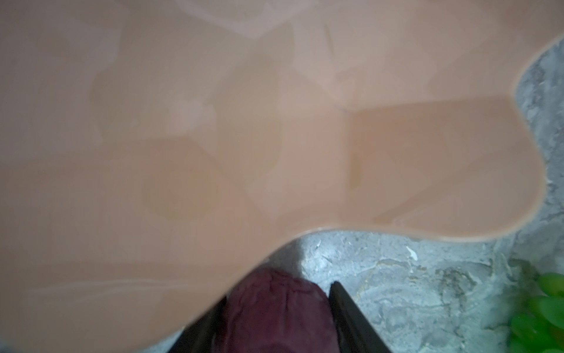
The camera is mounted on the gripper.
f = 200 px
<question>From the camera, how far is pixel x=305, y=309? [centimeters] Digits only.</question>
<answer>7.4</answer>
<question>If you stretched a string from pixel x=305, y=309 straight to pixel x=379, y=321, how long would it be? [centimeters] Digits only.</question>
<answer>9.1</answer>
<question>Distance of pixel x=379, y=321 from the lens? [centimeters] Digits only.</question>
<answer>13.1</answer>
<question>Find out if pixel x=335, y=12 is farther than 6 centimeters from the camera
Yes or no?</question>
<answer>yes</answer>
